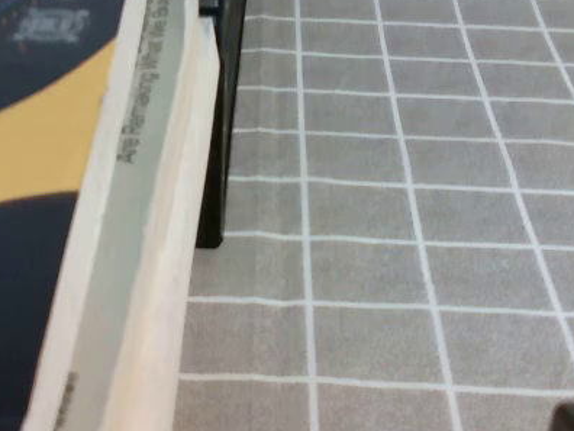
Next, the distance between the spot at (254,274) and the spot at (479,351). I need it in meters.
0.10 meters
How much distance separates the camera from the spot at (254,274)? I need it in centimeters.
37 centimeters
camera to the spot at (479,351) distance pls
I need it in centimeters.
35 centimeters
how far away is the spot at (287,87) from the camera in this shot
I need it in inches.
19 inches
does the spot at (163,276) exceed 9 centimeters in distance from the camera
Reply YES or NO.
YES
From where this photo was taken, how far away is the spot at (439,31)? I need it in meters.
0.53 meters
